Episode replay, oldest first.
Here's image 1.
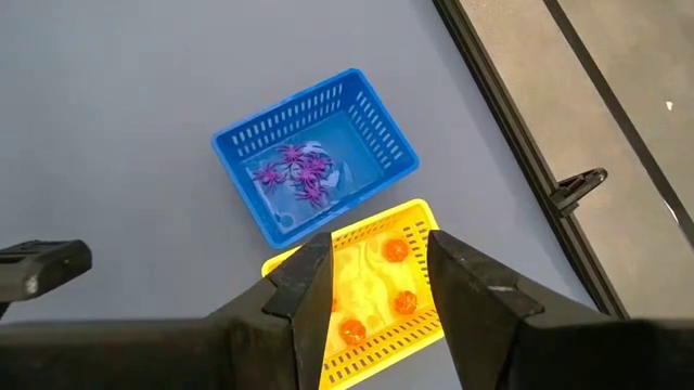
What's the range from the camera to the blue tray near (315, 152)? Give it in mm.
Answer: 362 mm
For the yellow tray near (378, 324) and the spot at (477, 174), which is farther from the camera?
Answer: The spot at (477, 174)
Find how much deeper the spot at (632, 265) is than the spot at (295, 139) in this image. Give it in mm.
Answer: 983 mm
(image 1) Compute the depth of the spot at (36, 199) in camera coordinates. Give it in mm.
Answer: 312 mm
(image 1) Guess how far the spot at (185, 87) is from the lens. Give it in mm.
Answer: 358 mm
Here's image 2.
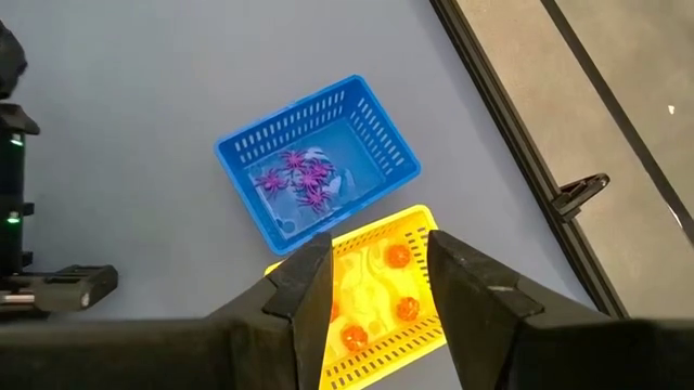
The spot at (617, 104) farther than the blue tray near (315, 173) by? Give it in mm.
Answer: 1155 mm
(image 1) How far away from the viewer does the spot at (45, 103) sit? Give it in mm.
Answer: 332 mm
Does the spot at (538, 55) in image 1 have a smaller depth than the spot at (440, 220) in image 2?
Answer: No
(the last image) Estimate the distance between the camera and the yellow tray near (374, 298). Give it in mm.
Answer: 336 mm
